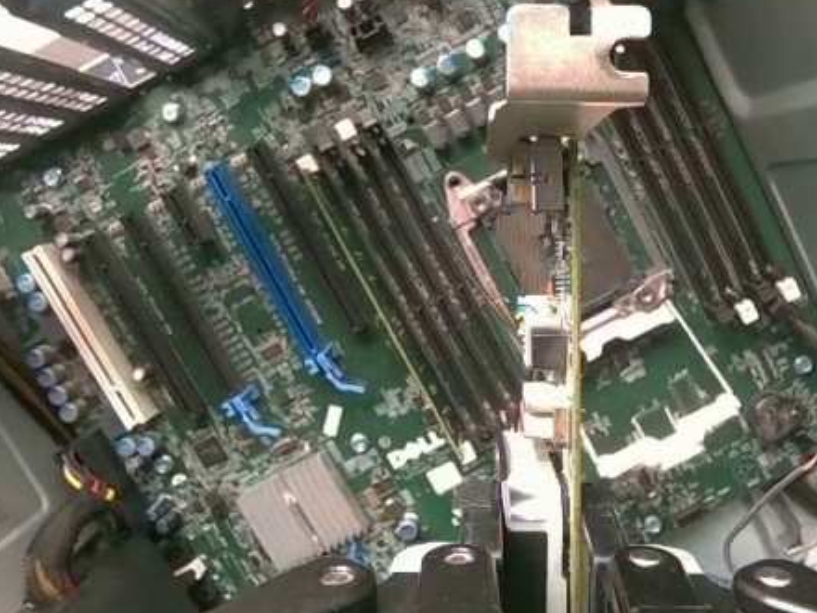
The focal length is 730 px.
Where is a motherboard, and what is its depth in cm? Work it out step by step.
Pixel: (270, 266)
Endpoints: (124, 460), (720, 107)
Apparent span = sqrt((720 - 124)**2 + (460 - 107)**2) = 693 px
Actual span ~ 30.4 cm
Depth = focal length * actual span / apparent span = 730 * 30.4 / 693 = 32.0 cm
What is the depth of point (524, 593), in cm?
12.3
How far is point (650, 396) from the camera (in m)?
0.332
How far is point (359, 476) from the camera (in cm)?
33.0
